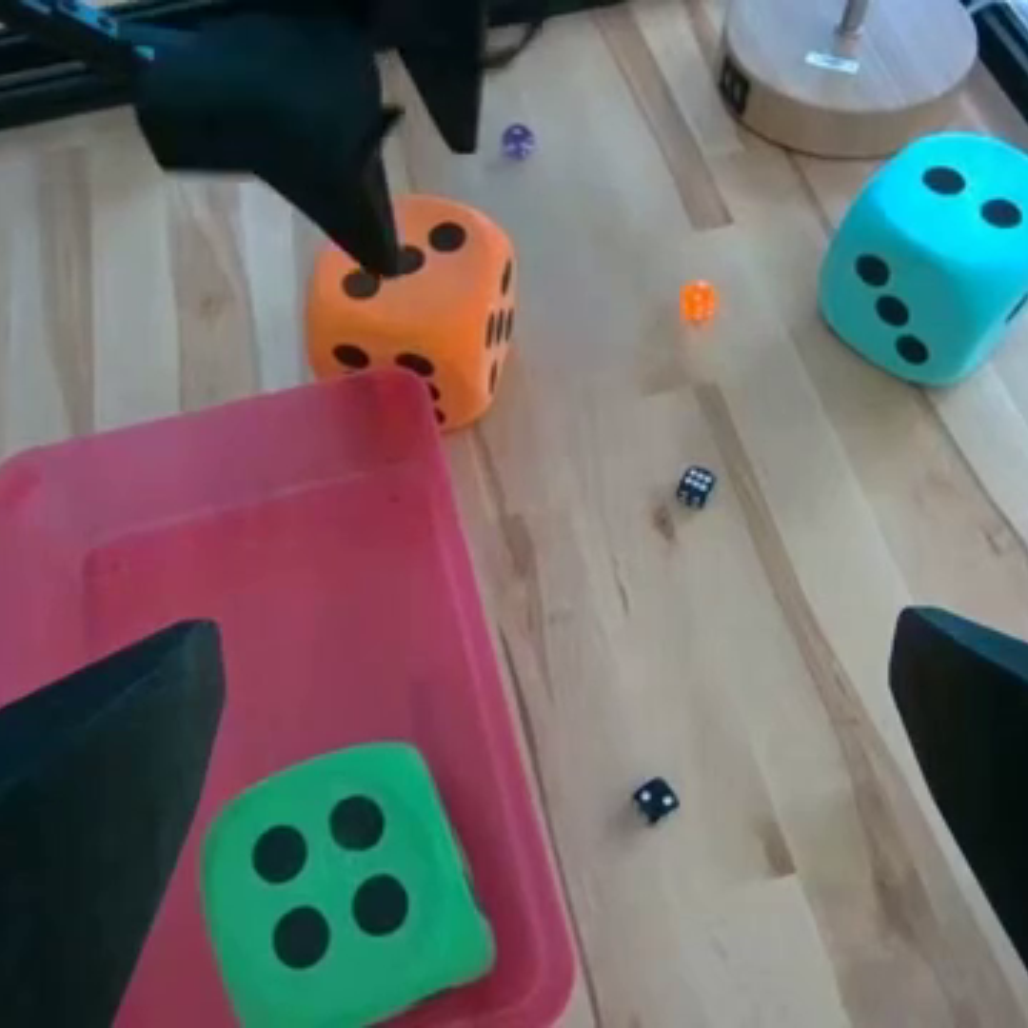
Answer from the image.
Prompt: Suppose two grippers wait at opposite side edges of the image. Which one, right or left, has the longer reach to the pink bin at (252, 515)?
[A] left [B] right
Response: B

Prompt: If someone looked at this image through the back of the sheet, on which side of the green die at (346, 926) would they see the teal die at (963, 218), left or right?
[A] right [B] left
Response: B

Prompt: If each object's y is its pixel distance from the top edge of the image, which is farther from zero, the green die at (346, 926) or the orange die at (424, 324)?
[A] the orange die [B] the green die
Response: B

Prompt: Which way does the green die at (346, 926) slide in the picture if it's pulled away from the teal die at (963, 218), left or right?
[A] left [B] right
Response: A

